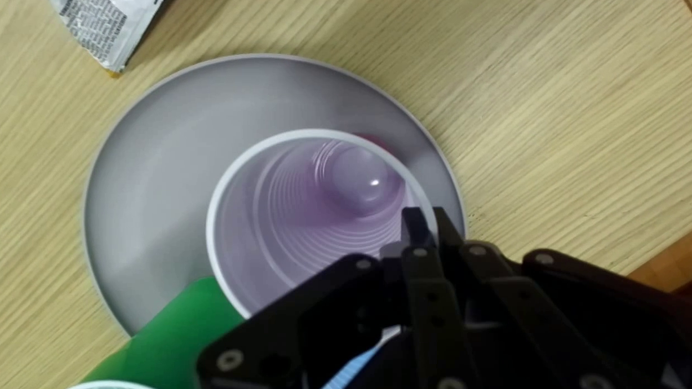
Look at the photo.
(1) 60 cm: is the round grey plate near (159, 163) farther than that from the camera?
Solution: no
(2) Which is closer to where the photo was taken from, the spot at (481, 327) or the spot at (124, 68)?
Solution: the spot at (481, 327)
(3) If I'm looking through this camera, how far away is the spot at (678, 307)? Roughly is fine.
Solution: about 10 cm
